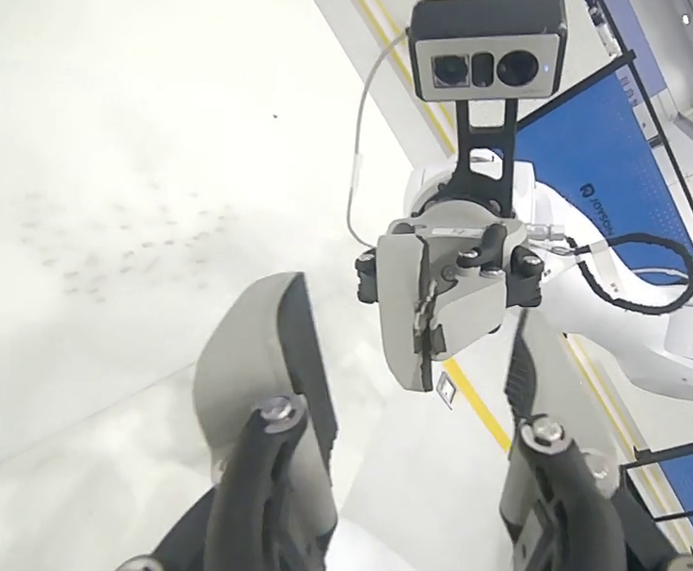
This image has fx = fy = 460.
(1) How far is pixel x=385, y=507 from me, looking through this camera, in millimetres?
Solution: 1432mm from the camera.
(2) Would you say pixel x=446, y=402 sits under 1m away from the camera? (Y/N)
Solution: N
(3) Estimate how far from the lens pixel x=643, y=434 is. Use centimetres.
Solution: I'd say 399.8cm.
